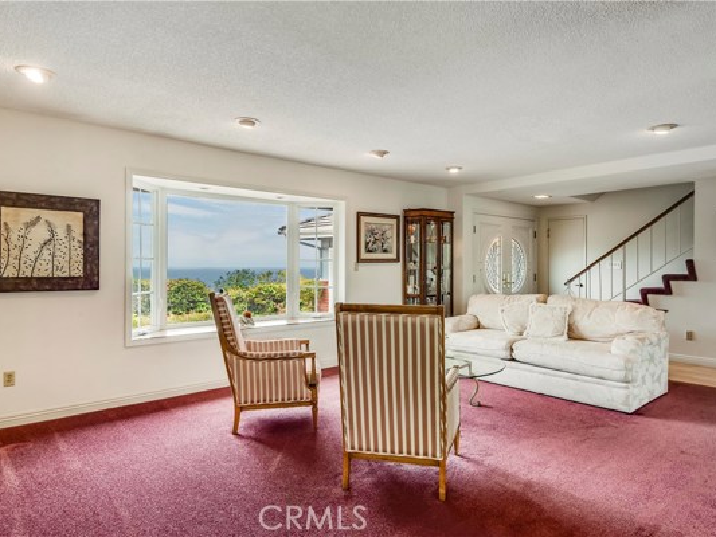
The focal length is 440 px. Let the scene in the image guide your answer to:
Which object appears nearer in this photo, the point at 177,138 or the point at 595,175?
the point at 177,138

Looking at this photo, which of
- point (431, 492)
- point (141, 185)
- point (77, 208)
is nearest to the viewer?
point (431, 492)

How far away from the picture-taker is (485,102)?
9.87ft

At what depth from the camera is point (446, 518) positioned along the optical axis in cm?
212

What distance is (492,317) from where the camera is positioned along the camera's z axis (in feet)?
17.1

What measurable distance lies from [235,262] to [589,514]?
3988 millimetres

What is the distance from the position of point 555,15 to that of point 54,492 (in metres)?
3.45

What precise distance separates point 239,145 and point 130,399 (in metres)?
2.44

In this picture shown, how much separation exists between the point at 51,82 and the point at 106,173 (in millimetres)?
1003

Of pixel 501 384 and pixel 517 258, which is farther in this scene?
pixel 517 258

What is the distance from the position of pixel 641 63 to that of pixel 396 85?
54.0 inches

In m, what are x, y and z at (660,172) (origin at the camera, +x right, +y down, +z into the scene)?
(3.23, -1.02, 4.57)

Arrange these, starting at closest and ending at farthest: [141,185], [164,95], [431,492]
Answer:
[431,492] < [164,95] < [141,185]

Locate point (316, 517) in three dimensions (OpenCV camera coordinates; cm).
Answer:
(-20, 121, 216)

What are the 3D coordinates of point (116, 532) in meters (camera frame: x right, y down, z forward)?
(-1.10, 1.21, 2.09)

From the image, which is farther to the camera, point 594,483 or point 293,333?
point 293,333

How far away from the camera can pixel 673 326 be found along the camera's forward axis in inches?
212

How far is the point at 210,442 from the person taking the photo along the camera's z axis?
10.2ft

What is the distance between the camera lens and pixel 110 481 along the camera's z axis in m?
2.56

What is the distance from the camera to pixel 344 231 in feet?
17.4

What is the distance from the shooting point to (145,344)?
3.99m

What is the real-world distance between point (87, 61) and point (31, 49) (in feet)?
0.80

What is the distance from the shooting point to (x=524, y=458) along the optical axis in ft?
9.00
